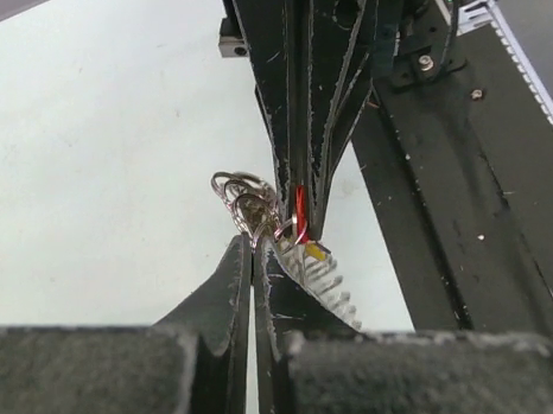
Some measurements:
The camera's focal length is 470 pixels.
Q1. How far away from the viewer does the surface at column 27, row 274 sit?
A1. 47.3 centimeters

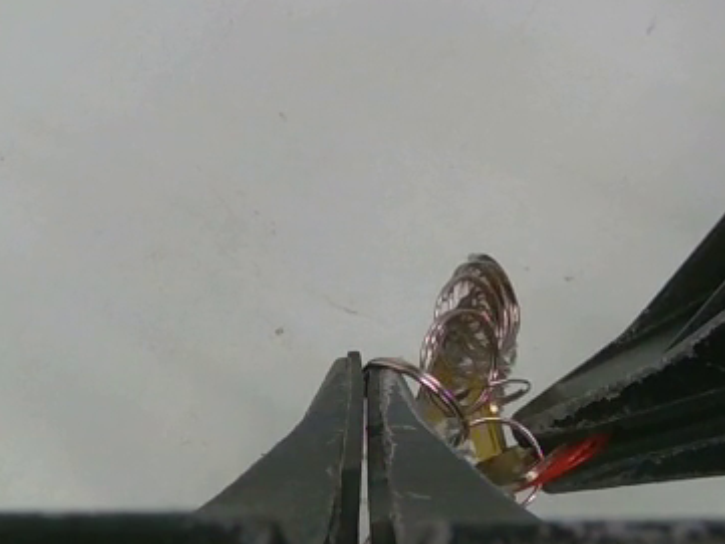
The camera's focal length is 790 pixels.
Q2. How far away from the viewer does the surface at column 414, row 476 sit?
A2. 9.0 centimeters

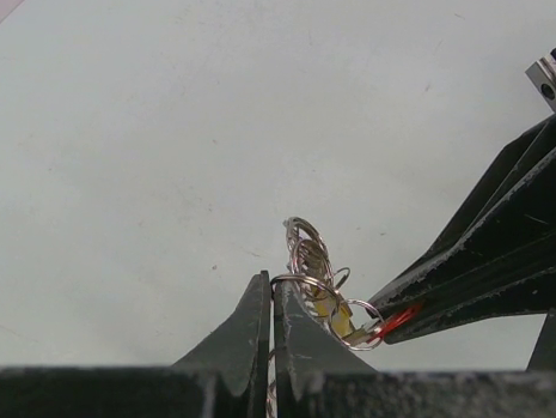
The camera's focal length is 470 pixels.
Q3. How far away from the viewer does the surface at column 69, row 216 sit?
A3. 45.0 centimeters

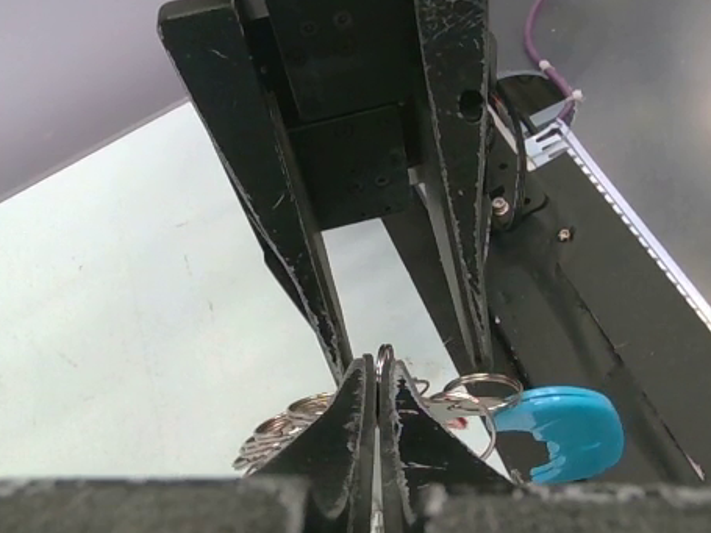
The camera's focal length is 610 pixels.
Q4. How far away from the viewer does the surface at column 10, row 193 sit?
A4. 72.5 centimeters

